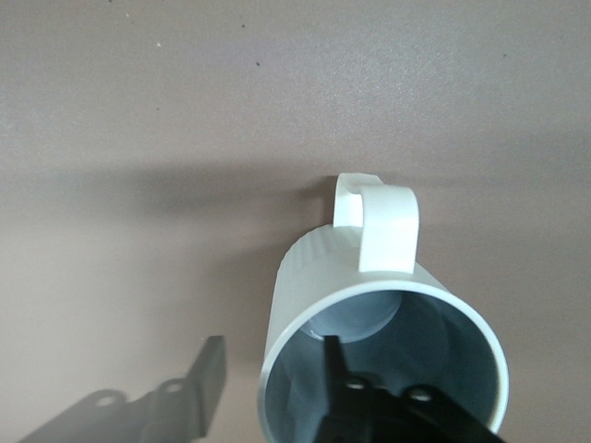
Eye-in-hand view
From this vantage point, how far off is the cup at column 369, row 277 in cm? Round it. 11
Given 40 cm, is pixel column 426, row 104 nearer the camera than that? yes
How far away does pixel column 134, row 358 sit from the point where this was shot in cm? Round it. 21
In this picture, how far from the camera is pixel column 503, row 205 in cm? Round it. 19
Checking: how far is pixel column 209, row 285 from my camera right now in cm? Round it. 20
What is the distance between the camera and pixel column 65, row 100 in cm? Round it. 18
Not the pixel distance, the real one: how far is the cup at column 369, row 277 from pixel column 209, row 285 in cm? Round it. 11
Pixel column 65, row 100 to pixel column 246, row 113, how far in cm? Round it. 9
